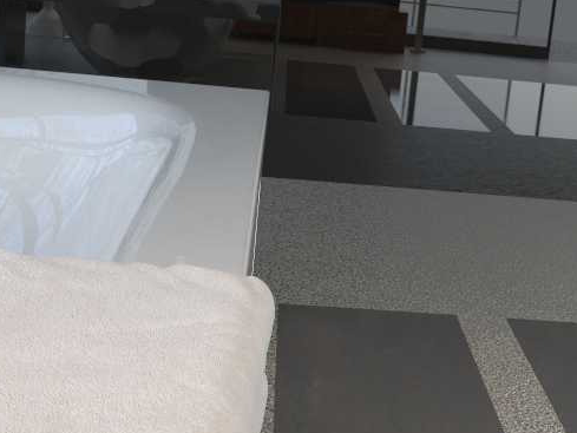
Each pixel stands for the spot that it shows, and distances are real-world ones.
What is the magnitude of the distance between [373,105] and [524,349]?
1459 mm

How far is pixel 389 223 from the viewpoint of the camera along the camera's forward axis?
10.7 feet

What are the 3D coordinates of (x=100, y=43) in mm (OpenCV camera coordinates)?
(-630, -587, 3578)

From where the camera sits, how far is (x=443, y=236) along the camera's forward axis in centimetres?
318

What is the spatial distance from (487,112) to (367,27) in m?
0.52

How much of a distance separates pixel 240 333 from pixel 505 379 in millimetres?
1589

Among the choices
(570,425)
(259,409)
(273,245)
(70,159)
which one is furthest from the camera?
(273,245)

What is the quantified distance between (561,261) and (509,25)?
95cm

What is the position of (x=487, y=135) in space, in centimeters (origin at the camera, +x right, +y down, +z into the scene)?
(71, -29, 366)

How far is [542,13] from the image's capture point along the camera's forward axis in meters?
3.54

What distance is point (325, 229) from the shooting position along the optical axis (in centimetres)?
315

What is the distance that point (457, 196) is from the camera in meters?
3.66

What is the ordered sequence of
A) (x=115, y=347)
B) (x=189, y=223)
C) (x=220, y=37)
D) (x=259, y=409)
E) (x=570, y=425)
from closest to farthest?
(x=115, y=347) < (x=259, y=409) < (x=189, y=223) < (x=570, y=425) < (x=220, y=37)

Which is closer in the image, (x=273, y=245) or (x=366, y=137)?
(x=273, y=245)

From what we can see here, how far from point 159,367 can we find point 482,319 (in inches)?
77.3

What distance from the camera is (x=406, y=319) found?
250 cm

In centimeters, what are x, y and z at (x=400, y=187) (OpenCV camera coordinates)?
(40, -10, 372)

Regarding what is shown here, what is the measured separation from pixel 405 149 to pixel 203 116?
1700mm

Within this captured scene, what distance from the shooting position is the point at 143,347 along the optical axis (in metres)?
0.69

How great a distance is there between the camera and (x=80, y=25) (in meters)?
3.56

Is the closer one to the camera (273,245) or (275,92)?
(273,245)

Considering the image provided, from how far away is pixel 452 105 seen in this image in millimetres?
3631
